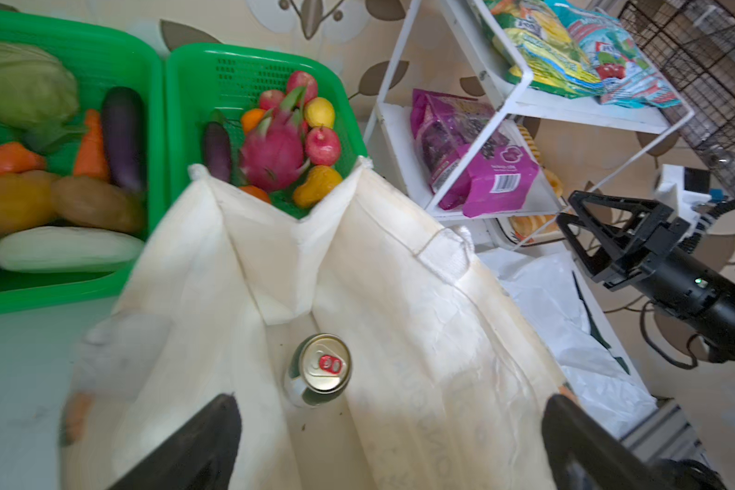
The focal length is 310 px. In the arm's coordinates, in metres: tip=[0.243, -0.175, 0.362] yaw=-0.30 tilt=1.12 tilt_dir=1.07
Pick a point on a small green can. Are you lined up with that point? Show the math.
Small green can: at (317, 374)
Where the gripper would land if lowered straight down: (277, 456)
Offset right in the image ≈ 0.018 m
Offset up in the image ≈ 0.062 m
Image right, in the arm's axes = (cos(yaw), sin(yaw)) = (cos(-0.30), sin(-0.30)) = (0.955, -0.296)
Image up, in the arm's axes = (-sin(yaw), cos(yaw)) = (0.296, 0.955)
Move = offset right × image right + offset up × image up = 0.018 × (0.955, -0.296) + 0.062 × (0.296, 0.955) = (0.036, 0.054) m
Target = tip + move = (0.243, -0.175) + (0.036, 0.054) = (0.279, -0.121) m
Distance to move = √(0.036² + 0.054²) = 0.065 m
Lined up (within 0.02 m)? 0.065 ≥ 0.02, so no
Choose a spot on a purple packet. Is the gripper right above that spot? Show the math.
Purple packet: at (447, 120)
Where the gripper would land if lowered straight down: (277, 456)
Offset right in the image ≈ 0.123 m
Offset up in the image ≈ 0.330 m
Image right, in the arm's axes = (cos(yaw), sin(yaw)) = (cos(-0.30), sin(-0.30)) = (0.955, -0.296)
Image up, in the arm's axes = (-sin(yaw), cos(yaw)) = (0.296, 0.955)
Move = offset right × image right + offset up × image up = 0.123 × (0.955, -0.296) + 0.330 × (0.296, 0.955) = (0.215, 0.279) m
Target = tip + move = (0.243, -0.175) + (0.215, 0.279) = (0.458, 0.104) m
Distance to move = √(0.215² + 0.279²) = 0.352 m
Lined up (within 0.02 m)? 0.352 ≥ 0.02, so no
